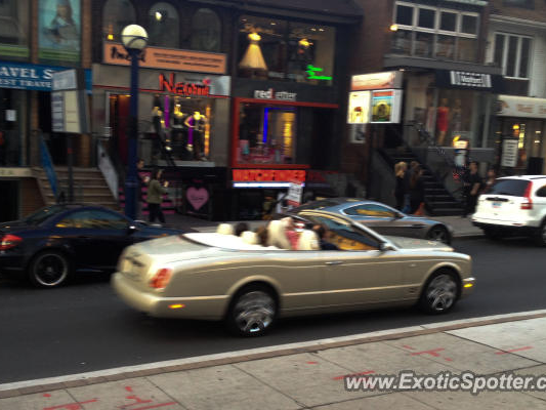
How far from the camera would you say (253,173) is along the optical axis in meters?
21.3

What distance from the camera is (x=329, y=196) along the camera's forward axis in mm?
21470

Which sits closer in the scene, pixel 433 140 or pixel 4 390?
pixel 4 390

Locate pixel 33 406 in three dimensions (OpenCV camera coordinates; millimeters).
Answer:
(-1977, 1660, 4862)

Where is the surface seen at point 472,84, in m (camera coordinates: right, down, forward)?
(7.49, -4.52, 22.36)

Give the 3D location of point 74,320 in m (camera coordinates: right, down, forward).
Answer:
(-2.63, 1.53, 7.82)

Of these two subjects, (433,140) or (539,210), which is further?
(433,140)

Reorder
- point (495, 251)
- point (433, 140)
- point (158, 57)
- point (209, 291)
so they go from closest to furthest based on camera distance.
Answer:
point (209, 291)
point (495, 251)
point (158, 57)
point (433, 140)

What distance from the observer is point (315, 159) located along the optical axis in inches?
976

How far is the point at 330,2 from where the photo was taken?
76.1 ft

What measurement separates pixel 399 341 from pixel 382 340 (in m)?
0.19

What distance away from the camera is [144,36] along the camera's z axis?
12.9 m

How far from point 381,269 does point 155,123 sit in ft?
44.3

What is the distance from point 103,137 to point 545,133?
21294 mm

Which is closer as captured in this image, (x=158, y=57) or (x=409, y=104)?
(x=158, y=57)

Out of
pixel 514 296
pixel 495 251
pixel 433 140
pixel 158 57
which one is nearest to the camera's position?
pixel 514 296

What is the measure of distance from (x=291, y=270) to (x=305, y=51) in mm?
17603

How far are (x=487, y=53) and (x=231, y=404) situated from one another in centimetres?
2530

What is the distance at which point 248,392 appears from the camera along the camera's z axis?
5.36 meters

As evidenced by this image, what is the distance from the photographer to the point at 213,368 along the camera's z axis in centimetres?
590

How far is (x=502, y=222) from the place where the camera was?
15299mm

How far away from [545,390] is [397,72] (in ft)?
45.7

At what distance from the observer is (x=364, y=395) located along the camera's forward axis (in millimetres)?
5380
